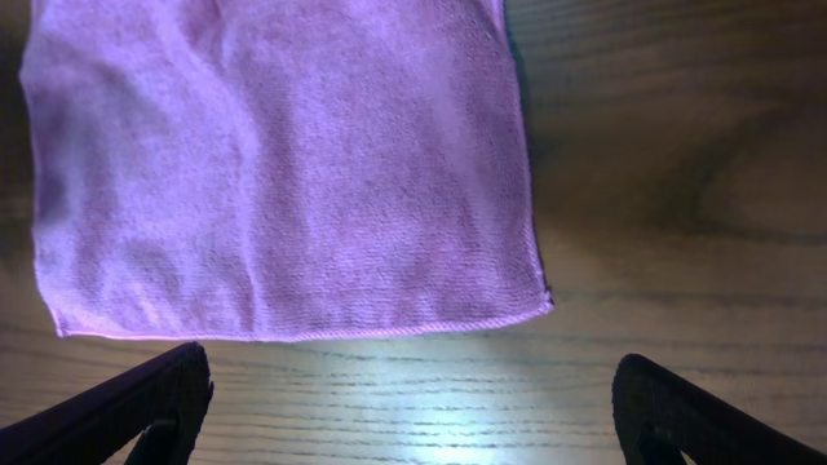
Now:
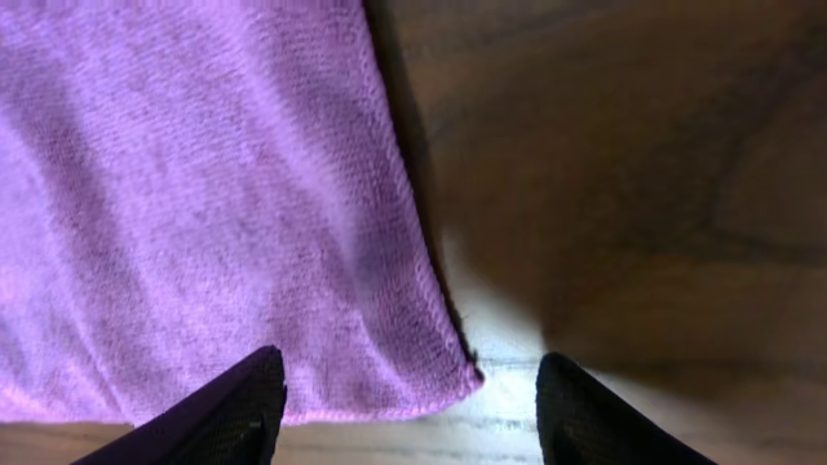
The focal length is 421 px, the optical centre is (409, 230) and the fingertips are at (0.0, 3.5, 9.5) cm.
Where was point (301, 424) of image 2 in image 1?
[416, 333]
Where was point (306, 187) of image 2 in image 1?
[456, 171]
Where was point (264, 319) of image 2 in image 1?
[409, 253]
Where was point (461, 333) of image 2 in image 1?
[544, 272]
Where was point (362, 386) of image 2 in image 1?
[470, 304]
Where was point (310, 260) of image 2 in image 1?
[451, 216]
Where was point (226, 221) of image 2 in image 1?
[392, 188]
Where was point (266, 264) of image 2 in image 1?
[419, 216]
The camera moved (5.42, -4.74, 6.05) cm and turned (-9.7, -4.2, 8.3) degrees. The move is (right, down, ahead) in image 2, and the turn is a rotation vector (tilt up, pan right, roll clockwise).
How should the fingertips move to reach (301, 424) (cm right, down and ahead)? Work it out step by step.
Match in image 1: (416, 333)
Lens distortion: small
With the camera's turn undone = (416, 333) rotated by (9.7, 4.2, -8.3) degrees = (456, 256)
Parallax in y = 256 - 424 = -168 px
Pixels from centre = 256 - 230 = 26 px
Depth = (focal length * move down - pixels from centre * move ahead) / parallax = (421 * (-4.74) - 26 * 6.05) / (-168) = (-1995.54 - 157.3) / (-168) = -2152.84 / (-168) = 12.8 cm
Right of the camera = (x - centre x) * depth / focal length = (301 - 409) * 12.8 / 421 = -3.3 cm
Down from the camera = (y - centre y) * depth / focal length = (424 - 230) * 12.8 / 421 = 5.9 cm
From the fingertips = (right, down, depth) - fingertips = (-3.3, 5.9, 12.8) - (0.0, 3.5, 9.5) = (-3.3, 2.4, 3.3) cm
Would closing now pinch that exact spot? no
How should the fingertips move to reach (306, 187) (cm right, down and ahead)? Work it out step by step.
Match in image 1: (456, 171)
Lens distortion: small
With the camera's turn undone = (456, 171) rotated by (9.7, 4.2, -8.3) degrees = (475, 86)
Parallax in x = 475 - 306 = 169 px
Pixels from centre = 475 - 409 = 66 px
Depth = (focal length * move right - pixels from centre * move ahead) / parallax = (421 * 5.42 - 66 * 6.05) / 169 = (2281.82 - 399.3) / 169 = 1882.52 / 169 = 11.1 cm
Right of the camera = (x - centre x) * depth / focal length = (306 - 409) * 11.1 / 421 = -2.7 cm
Down from the camera = (y - centre y) * depth / focal length = (187 - 230) * 11.1 / 421 = -1.1 cm
From the fingertips = (right, down, depth) - fingertips = (-2.7, -1.1, 11.1) - (0.0, 3.5, 9.5) = (-2.7, -4.6, 1.6) cm
Would closing now pinch that exact spot? no
